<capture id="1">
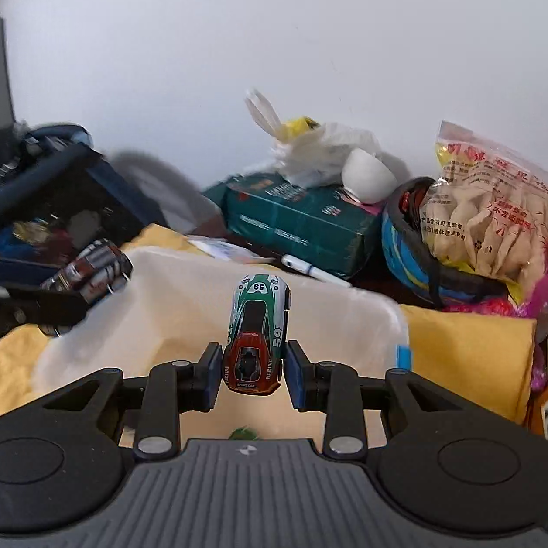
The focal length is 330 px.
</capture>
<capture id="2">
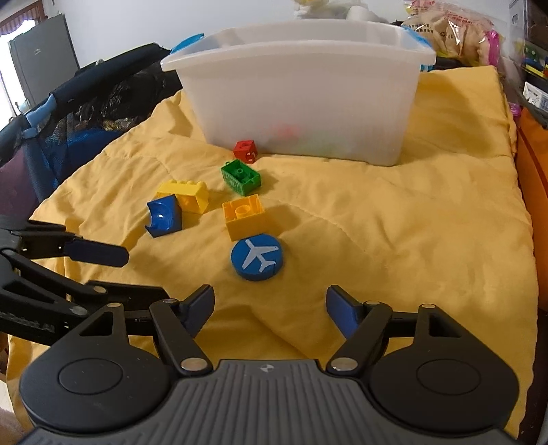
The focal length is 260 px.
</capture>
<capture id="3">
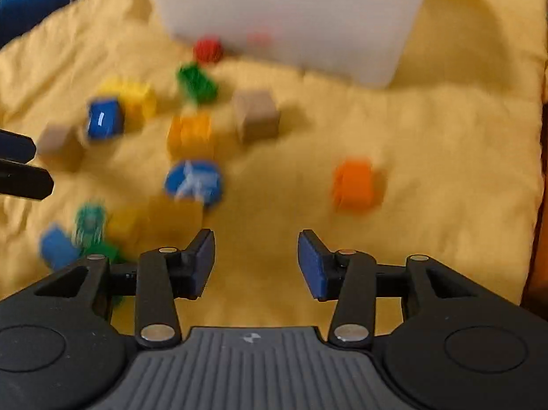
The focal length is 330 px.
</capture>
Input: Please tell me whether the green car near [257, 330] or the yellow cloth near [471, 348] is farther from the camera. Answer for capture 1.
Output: It would be the yellow cloth.
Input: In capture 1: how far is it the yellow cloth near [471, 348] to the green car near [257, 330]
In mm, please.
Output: Best guess: 305 mm.
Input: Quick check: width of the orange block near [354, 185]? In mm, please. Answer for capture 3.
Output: 27 mm wide.
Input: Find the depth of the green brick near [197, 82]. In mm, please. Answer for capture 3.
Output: That's 268 mm.
